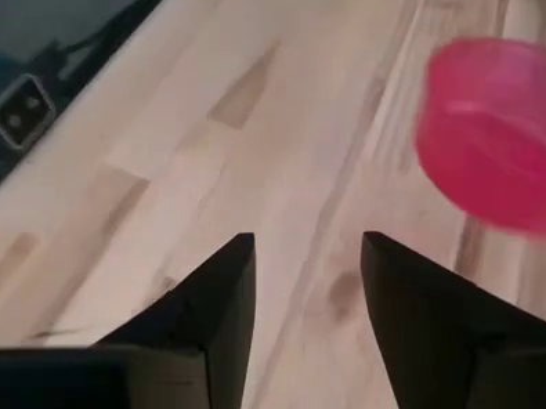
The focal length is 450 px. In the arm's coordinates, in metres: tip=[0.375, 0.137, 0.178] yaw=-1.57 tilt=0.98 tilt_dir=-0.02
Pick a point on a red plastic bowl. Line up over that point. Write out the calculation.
Red plastic bowl: pixel (538, 159)
Spot straight below the gripper: (279, 391)
Gap right in the picture ≈ 0.127 m
Gap up in the picture ≈ 0.091 m
Picture right, in the arm's axes = (cos(yaw), sin(yaw)) = (cos(-1.57), sin(-1.57)) = (0.001, -1.000)
Picture up, in the arm's axes = (-sin(yaw), cos(yaw)) = (1.000, 0.001)
Move = gap right × picture right + gap up × picture up = 0.127 × (0.001, -1.000) + 0.091 × (1.000, 0.001) = (0.091, -0.127) m
New position = tip + move = (0.375, 0.137) + (0.091, -0.127) = (0.466, 0.010) m
Distance to move = √(0.091² + (-0.127)²) = 0.156 m
Lined up already (within 0.02 m)? 0.156 ≥ 0.02, so no
